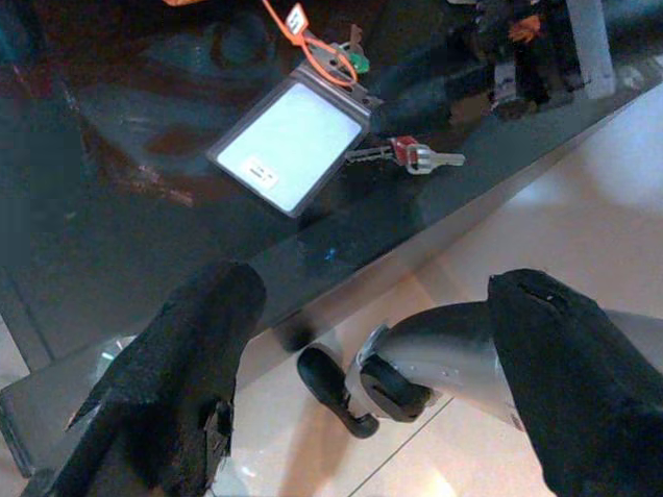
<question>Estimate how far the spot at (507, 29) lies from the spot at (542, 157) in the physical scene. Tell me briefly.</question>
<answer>I get 163 mm.</answer>
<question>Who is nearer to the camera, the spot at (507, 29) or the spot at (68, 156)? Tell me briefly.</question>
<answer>Should be the spot at (507, 29).</answer>
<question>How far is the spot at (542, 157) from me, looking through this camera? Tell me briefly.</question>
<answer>Around 315 mm.</answer>
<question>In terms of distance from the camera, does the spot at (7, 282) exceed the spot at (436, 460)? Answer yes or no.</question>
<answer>No.</answer>
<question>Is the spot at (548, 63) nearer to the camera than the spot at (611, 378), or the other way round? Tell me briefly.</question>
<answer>The spot at (611, 378), by the look of it.</answer>
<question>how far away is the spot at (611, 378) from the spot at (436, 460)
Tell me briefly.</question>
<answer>Looks like 847 mm.</answer>
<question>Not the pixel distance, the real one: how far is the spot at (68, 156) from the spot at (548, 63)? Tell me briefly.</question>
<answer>My estimate is 249 mm.</answer>
